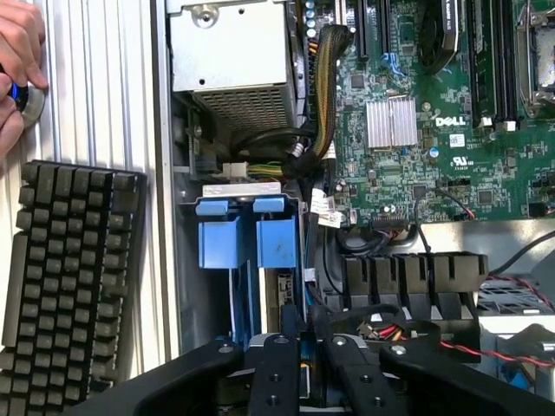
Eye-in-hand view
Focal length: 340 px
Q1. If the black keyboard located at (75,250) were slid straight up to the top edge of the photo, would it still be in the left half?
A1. Yes.

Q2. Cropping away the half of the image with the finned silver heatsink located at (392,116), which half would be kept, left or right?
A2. Left.

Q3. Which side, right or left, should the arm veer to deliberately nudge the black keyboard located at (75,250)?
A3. Left.

